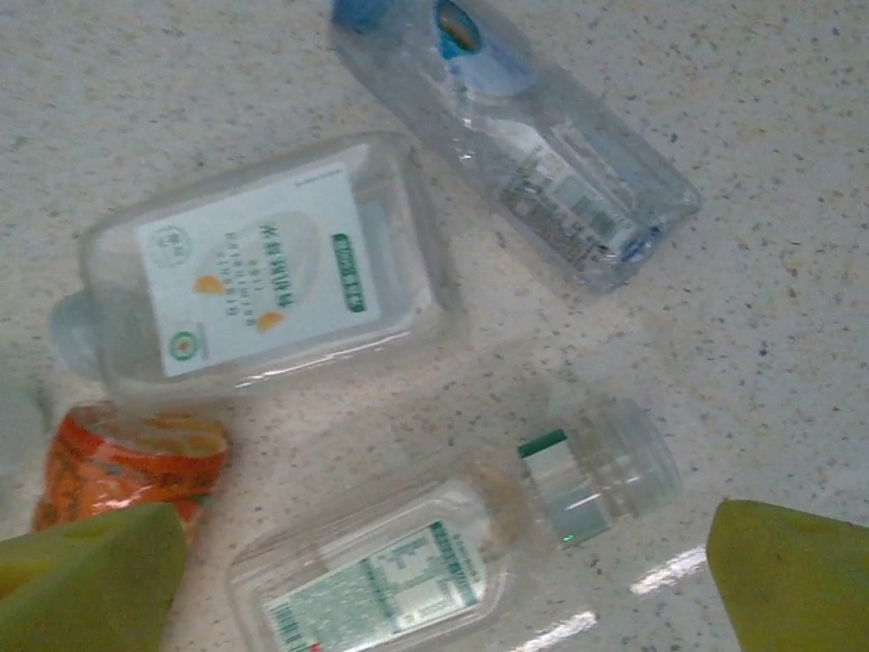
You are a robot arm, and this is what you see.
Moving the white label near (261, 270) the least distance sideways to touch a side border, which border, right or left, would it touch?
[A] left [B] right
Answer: A
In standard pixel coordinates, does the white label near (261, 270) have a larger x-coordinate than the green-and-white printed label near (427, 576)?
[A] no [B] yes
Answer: A
